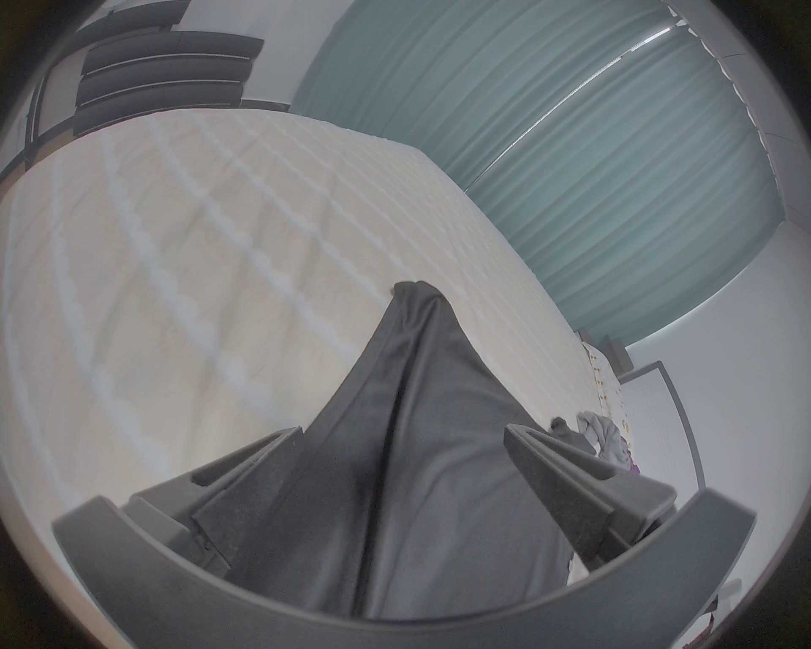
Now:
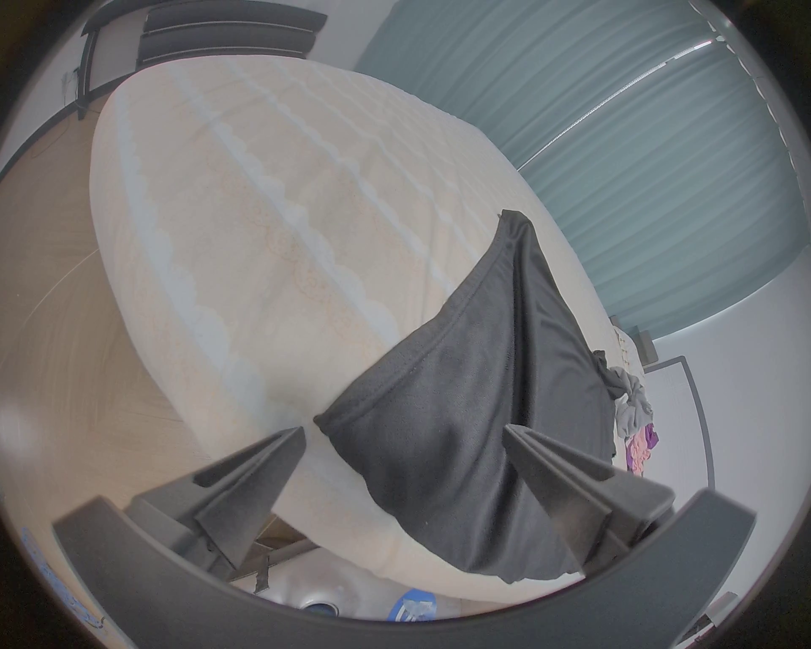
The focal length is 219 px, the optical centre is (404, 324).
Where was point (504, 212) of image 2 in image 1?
[399, 287]
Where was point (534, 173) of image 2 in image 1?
[484, 189]
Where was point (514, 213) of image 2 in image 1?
[415, 286]
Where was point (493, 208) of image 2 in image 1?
[383, 282]
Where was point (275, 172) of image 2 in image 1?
out of view
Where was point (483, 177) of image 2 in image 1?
[384, 224]
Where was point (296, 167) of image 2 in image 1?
out of view
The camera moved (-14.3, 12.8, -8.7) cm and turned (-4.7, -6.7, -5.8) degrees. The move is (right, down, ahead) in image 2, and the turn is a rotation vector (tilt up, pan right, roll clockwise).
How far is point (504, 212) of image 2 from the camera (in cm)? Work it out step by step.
In image 1: (399, 287)
Lens distortion: too large to triangulate
Estimated depth ≈ 32.9 cm
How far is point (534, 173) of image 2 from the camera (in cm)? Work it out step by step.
In image 1: (484, 189)
Lens distortion: too large to triangulate
Estimated depth ≈ 111.2 cm
